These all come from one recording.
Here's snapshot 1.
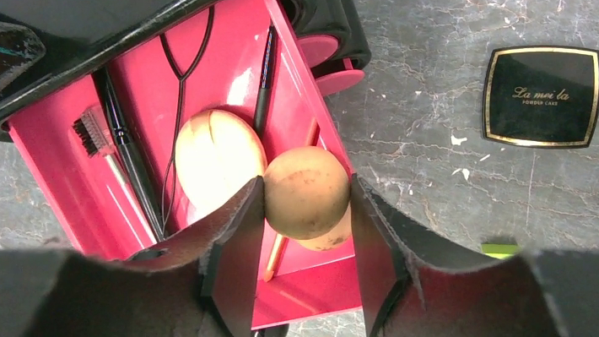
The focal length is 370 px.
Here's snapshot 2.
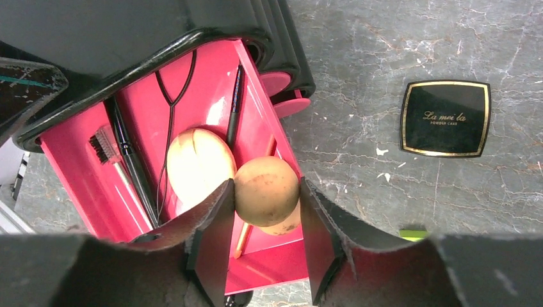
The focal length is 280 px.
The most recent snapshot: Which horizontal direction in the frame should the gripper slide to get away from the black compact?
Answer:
Left.
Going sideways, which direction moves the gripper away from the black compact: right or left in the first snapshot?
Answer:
Left.
